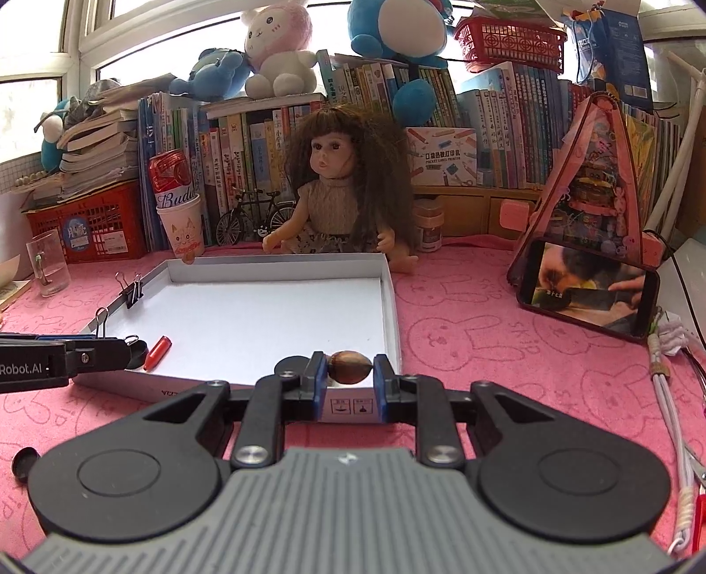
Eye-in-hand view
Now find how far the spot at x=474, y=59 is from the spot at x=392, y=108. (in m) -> 0.218 meters.
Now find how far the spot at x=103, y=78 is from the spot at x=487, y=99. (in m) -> 1.003 meters.
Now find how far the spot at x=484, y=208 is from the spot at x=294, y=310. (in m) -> 0.361 meters.
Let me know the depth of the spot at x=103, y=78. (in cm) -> 61.5 centimeters.
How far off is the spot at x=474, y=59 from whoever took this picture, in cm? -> 49.2 centimeters.
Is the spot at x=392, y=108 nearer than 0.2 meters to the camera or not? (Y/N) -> N.
